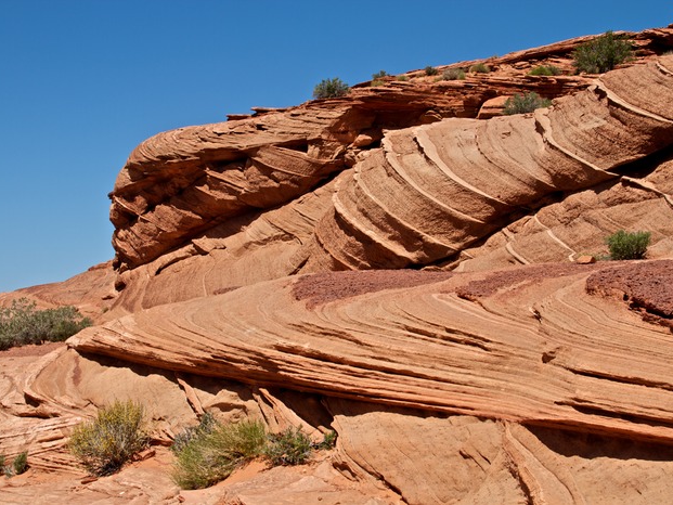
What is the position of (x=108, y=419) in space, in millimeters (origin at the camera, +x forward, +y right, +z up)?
(11245, -3722, -2738)

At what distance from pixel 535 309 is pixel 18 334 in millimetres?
20027

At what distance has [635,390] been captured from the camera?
21.6 feet

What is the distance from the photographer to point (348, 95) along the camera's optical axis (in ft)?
79.8

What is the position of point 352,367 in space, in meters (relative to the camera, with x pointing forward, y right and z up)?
(8.91, 0.21, -1.49)

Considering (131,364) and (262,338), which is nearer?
(262,338)

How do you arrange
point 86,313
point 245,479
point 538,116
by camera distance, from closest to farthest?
point 245,479, point 538,116, point 86,313

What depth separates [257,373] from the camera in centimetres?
1038

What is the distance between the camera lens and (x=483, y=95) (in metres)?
23.8

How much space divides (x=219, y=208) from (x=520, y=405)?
2012 cm

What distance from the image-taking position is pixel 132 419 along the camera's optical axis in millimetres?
11333

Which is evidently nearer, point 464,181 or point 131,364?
point 131,364

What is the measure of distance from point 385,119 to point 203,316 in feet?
47.6

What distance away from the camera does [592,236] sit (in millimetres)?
16096

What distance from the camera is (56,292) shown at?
3636 cm

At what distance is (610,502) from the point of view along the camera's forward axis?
6.37 meters

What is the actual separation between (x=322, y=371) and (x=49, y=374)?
751cm

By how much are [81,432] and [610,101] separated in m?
13.7

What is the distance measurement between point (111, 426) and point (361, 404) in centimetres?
453

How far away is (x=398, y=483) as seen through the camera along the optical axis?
7942 millimetres

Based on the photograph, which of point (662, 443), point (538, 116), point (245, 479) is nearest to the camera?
point (662, 443)

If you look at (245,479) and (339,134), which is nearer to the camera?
(245,479)

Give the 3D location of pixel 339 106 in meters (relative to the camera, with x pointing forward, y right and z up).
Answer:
(24.38, 0.11, 5.16)
